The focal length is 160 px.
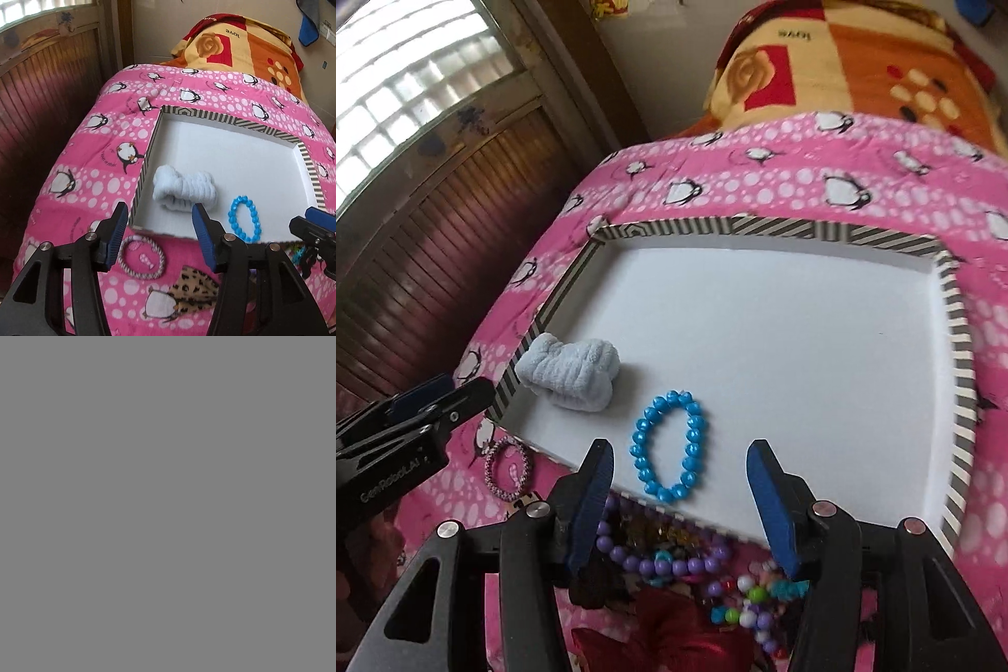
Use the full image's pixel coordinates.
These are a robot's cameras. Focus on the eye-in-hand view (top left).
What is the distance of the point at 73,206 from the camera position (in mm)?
196

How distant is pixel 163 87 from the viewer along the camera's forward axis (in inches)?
14.56

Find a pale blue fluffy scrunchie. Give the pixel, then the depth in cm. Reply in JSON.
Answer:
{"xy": [184, 186], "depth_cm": 17.7}

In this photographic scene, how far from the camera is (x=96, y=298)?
39mm

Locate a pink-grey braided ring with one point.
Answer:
[141, 257]

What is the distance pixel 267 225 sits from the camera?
0.643ft

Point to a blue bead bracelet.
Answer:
(245, 220)

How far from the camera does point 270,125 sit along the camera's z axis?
0.342 metres

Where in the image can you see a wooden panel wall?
(6, 123)

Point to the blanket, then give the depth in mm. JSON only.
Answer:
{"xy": [89, 160], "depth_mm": 239}

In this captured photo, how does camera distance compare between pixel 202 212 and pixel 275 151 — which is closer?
pixel 202 212

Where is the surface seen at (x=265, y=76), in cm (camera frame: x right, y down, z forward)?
(34.8, -31.7, 41.2)

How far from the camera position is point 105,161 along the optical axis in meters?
0.242

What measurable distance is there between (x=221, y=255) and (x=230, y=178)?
189mm

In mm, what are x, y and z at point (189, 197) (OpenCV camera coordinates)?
(24, 33, 177)

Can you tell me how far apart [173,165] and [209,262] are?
0.612ft

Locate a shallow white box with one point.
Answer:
[311, 165]

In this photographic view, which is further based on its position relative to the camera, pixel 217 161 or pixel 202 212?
pixel 217 161

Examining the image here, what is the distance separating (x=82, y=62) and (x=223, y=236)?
0.572 metres

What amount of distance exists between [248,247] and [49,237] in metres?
0.239

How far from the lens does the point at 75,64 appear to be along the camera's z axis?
34.7 cm

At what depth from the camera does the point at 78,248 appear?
2.47 inches

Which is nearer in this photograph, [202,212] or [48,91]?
[202,212]
